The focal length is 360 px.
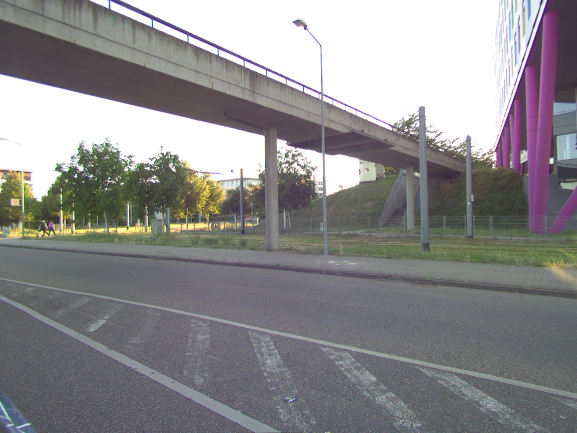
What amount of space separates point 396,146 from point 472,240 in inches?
310

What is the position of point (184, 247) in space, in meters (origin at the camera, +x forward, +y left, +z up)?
(19.34, 5.65, -1.62)

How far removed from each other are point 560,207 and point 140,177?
32.4m

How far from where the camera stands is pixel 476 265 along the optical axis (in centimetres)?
1091

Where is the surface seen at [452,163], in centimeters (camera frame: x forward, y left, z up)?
(3620, -1629, 510)

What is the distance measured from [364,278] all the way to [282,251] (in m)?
6.61

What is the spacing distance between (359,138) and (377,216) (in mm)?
19307

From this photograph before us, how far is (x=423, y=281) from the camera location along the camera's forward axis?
357 inches

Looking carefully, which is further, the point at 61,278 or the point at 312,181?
the point at 312,181

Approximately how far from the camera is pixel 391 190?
4191cm

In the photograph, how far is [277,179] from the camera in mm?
17358

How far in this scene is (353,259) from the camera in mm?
12828

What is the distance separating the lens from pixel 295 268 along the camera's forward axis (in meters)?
11.3

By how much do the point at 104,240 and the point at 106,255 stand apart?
30.4 ft

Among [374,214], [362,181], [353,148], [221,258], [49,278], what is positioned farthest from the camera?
[362,181]

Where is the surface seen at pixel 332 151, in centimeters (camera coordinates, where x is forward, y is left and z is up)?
(2124, -257, 374)

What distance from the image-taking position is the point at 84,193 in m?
27.2

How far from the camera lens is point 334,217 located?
4126 cm

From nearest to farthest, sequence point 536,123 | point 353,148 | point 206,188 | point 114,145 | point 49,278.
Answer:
point 49,278 < point 353,148 < point 536,123 < point 114,145 < point 206,188

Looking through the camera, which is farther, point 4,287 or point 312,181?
point 312,181

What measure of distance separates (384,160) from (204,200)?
3368 centimetres

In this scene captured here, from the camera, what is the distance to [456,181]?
124 feet

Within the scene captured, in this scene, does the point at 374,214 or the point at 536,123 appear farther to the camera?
the point at 374,214
